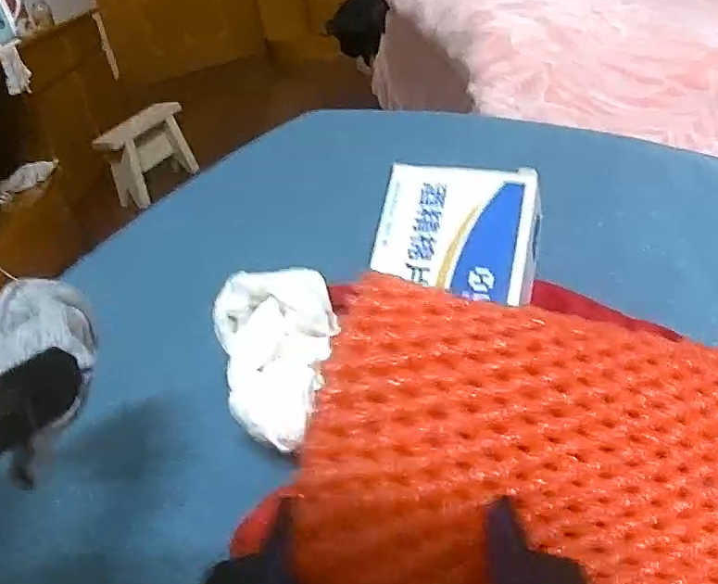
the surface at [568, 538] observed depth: 0.110 m
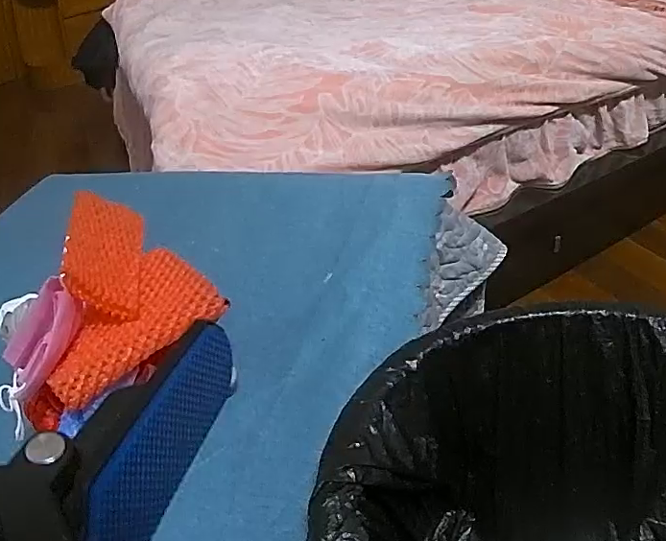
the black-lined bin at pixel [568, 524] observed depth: 0.442 m
